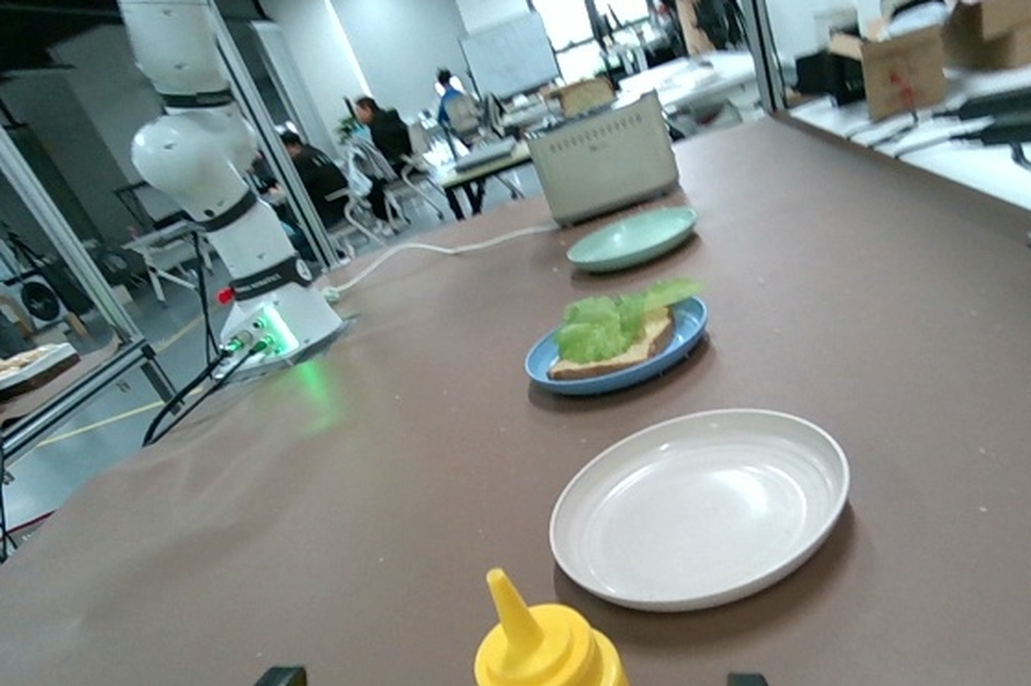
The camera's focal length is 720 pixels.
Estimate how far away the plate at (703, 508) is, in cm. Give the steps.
Physical span ≈ 19.5 cm
Edge pixels: (552, 548), (849, 473)
Span in pixels = √((849 − 552)² + (548 − 473)²) = 306 px
Distance = focal length × physical span / span in pixels = 720 × 19.5 / 306 = 45.9 cm
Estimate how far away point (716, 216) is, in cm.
109.2
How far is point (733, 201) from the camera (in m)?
1.136
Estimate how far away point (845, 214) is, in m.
0.913
